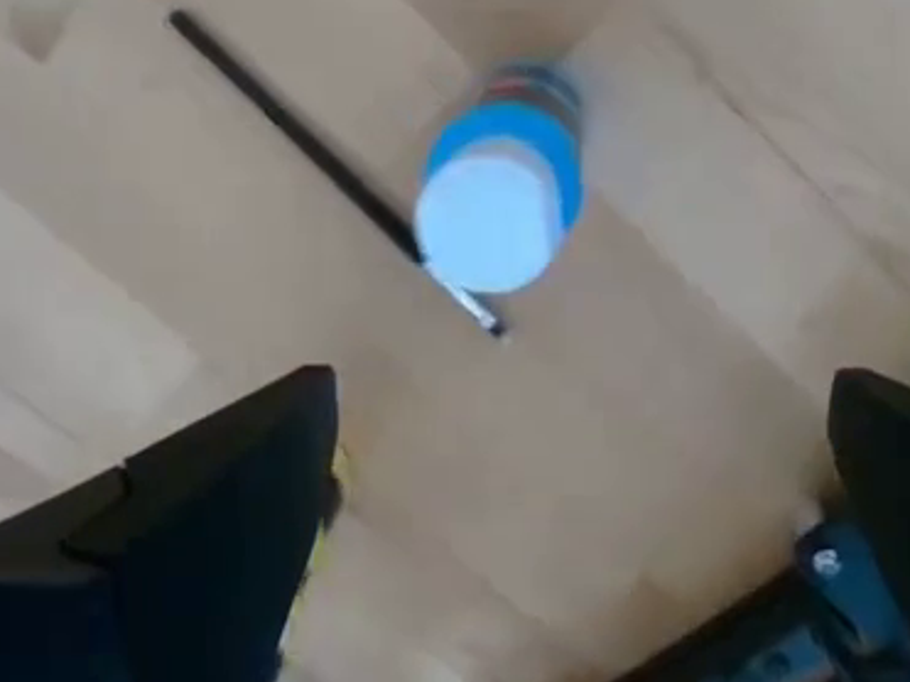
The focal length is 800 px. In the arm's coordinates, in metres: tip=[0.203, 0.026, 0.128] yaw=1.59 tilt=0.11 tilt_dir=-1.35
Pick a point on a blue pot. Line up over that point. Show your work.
Blue pot: pixel (499, 195)
Going straight down, the gripper lands at: (604, 152)
Gap right in the picture: about -0.019 m
Gap up in the picture: about 0.015 m, ignoring height (the point only appears below the landing spot because of the viewpoint)
Picture right, in the arm's axes = (cos(yaw), sin(yaw)) = (cos(1.59), sin(1.59)) = (-0.019, 1.000)
Picture up, in the arm's axes = (-sin(yaw), cos(yaw)) = (-1.000, -0.019)
Move = gap right * picture right + gap up * picture up = -0.019 * (-0.019, 1.000) + 0.015 * (-1.000, -0.019) = (-0.015, -0.019) m
New position = tip + move = (0.203, 0.026) + (-0.015, -0.019) = (0.188, 0.007) m
Distance to move = sqrt((-0.015)^2 + (-0.019)^2) = 0.024 m
Lined up to begin with (within 0.02 m)? 0.024 >= 0.02, so no
